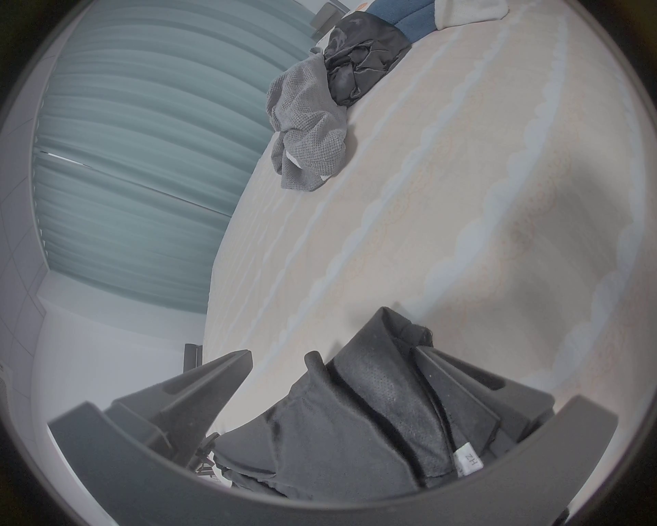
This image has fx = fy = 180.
Comparing how far the point at (175, 316) and the point at (242, 134) are from the camera, the farther is the point at (175, 316).
From the lens, the point at (444, 188) is about 0.100 m away.
The point at (230, 261) appears at a camera distance of 0.630 m.
